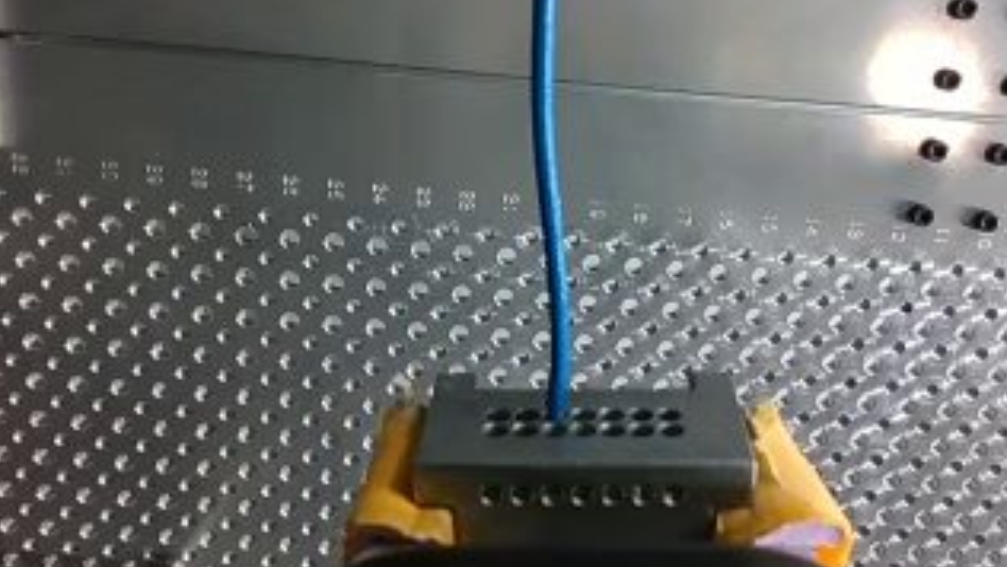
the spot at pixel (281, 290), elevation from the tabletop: 0.0 cm
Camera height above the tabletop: 43.2 cm
